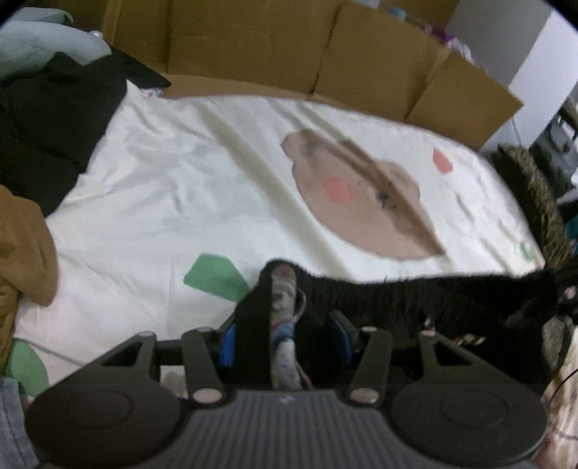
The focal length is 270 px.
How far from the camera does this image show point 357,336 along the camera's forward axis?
0.329ft

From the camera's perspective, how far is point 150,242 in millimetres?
211

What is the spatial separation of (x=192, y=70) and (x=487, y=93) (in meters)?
0.607

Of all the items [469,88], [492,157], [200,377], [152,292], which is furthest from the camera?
[492,157]

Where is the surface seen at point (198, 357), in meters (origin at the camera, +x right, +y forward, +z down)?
(-0.029, 0.078, 0.033)

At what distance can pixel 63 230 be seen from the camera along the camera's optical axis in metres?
0.186

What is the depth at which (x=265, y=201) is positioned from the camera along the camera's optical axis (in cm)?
26.0

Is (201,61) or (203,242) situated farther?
(201,61)

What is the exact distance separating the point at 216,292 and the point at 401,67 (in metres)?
0.555

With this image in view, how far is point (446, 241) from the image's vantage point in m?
0.309

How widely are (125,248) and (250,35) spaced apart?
1.397 feet

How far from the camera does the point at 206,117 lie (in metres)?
0.311

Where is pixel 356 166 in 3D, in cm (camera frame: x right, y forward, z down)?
(8.7, 32.3, -11.5)

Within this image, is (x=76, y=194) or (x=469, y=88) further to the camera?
(x=469, y=88)

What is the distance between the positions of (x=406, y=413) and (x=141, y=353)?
80mm

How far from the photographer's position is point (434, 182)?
377mm

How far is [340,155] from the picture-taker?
0.330 m
